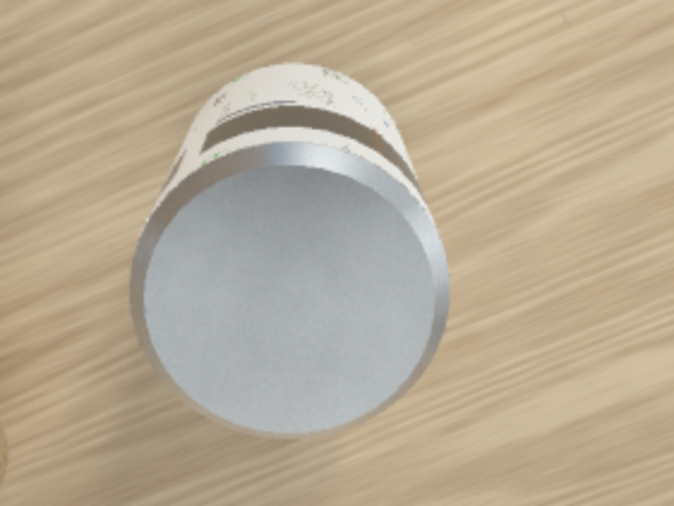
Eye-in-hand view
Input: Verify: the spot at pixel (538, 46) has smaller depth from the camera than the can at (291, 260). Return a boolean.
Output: False
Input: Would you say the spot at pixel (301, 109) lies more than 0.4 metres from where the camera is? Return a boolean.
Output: False
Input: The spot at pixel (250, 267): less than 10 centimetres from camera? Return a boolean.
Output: False
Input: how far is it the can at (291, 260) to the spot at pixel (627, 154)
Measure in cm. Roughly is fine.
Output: My estimate is 16 centimetres.
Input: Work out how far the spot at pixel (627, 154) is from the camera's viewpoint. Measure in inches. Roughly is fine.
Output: 13 inches from the camera.
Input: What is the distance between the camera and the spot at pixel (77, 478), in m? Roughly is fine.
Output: Looks like 0.37 metres.
